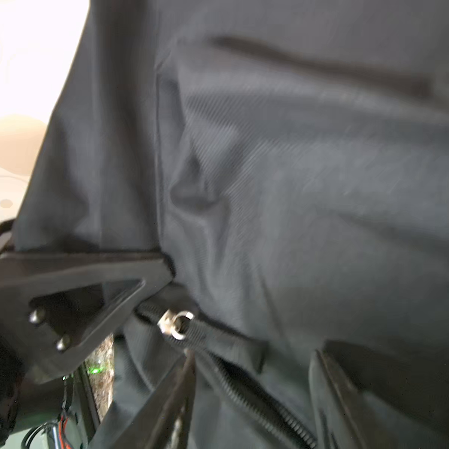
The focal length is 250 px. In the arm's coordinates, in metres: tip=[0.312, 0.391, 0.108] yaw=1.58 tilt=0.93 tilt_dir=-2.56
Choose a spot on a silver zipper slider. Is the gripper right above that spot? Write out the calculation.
Silver zipper slider: pixel (169, 323)
Going straight down, the gripper lands at: (275, 359)
Offset right in the picture ≈ -0.060 m
Offset up in the picture ≈ 0.012 m
Picture right, in the arm's axes = (cos(yaw), sin(yaw)) = (cos(1.58), sin(1.58)) = (-0.009, 1.000)
Picture up, in the arm's axes = (-sin(yaw), cos(yaw)) = (-1.000, -0.009)
Move = offset right × picture right + offset up × picture up = -0.060 × (-0.009, 1.000) + 0.012 × (-1.000, -0.009) = (-0.011, -0.060) m
New position = tip + move = (0.312, 0.391) + (-0.011, -0.060) = (0.301, 0.331) m
Length of the move = √((-0.011)² + (-0.060)²) = 0.061 m
Lined up (within 0.02 m)? 0.061 ≥ 0.02, so no
